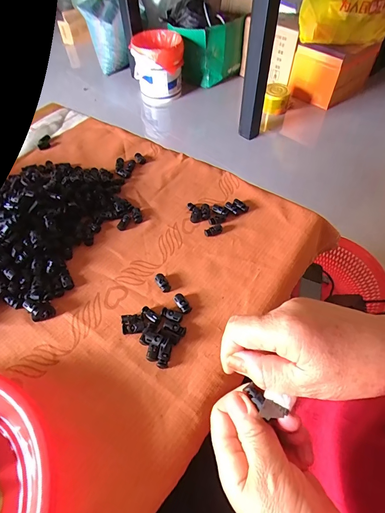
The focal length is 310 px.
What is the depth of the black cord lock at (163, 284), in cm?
41.3
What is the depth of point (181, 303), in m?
0.389
